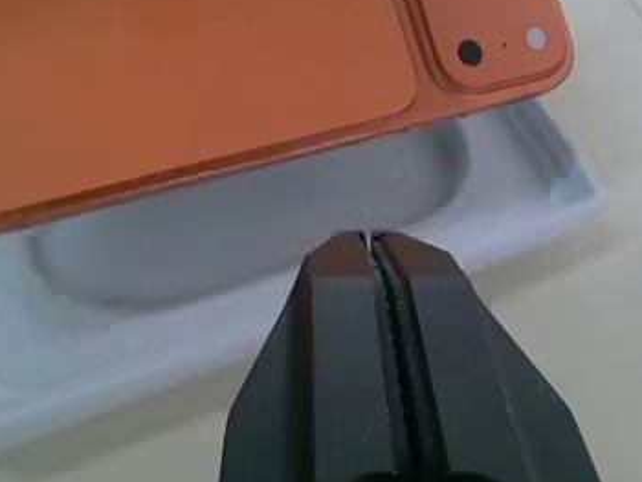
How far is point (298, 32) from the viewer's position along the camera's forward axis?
0.16 m

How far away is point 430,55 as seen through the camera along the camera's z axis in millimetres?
174

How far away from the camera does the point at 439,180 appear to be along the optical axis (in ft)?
0.73

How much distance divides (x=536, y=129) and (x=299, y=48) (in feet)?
0.35

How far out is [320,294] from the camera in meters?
0.08

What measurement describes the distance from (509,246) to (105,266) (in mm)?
116

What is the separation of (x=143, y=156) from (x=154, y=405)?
0.210 ft

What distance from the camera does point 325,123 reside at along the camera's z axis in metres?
0.16

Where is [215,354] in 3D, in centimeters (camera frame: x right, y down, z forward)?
(-2.7, 2.9, 18.5)

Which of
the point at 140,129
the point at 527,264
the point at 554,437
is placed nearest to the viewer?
the point at 554,437

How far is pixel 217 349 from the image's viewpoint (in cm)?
18.5

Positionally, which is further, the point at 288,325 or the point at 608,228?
the point at 608,228

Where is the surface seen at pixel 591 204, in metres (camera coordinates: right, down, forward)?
(0.085, -0.012, 0.229)

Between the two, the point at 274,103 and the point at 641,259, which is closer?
the point at 274,103

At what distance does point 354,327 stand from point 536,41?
13.7 centimetres

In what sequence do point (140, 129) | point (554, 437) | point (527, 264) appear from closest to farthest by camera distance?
point (554, 437)
point (140, 129)
point (527, 264)

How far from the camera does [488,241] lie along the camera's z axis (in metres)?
0.22

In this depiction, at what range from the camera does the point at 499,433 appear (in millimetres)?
63

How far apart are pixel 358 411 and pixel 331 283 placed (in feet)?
0.06

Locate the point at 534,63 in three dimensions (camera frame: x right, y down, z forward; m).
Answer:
(0.054, -0.045, 0.183)

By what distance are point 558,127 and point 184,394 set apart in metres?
0.15

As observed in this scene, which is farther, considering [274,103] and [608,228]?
[608,228]

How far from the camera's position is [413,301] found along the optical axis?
0.07m
